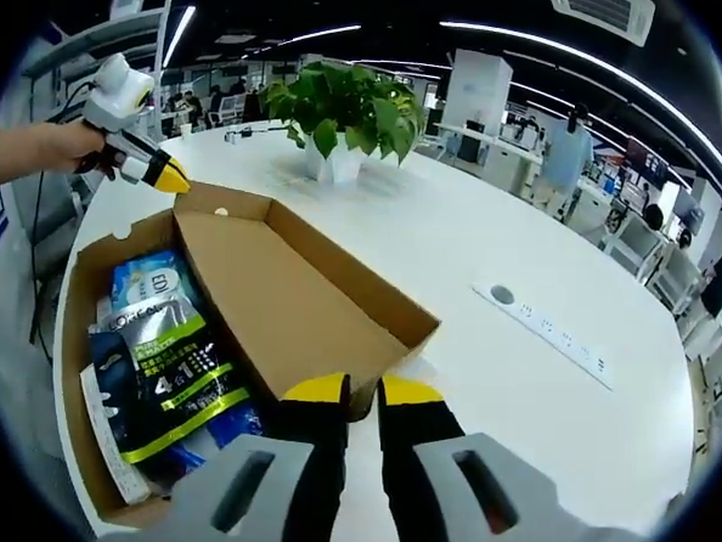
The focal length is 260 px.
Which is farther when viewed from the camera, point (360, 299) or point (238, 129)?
point (238, 129)

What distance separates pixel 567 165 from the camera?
1608 millimetres

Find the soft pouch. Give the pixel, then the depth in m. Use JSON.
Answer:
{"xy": [168, 371], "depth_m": 0.135}

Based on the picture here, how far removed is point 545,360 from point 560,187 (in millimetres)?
2396

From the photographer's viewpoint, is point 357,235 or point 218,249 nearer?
point 218,249

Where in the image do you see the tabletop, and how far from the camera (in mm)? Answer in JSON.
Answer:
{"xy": [520, 255], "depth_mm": 436}

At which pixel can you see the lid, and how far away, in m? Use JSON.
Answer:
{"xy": [294, 304], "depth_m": 0.219}

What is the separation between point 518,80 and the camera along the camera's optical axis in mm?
3808

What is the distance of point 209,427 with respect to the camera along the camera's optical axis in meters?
0.12

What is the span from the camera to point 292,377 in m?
0.14

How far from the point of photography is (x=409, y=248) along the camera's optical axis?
400 mm

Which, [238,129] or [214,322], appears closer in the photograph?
[214,322]

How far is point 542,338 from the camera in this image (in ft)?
0.91

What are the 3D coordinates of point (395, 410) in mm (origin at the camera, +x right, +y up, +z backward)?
(12, -49, -80)

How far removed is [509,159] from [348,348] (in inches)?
117.40

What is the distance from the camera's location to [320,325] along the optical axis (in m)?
0.21

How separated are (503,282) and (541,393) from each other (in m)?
0.19

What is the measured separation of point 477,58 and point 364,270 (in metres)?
5.74

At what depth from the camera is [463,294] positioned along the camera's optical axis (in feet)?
1.09

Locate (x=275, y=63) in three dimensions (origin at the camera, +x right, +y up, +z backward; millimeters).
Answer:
(-2188, 5218, -4632)

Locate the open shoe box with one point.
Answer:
(75, 340)
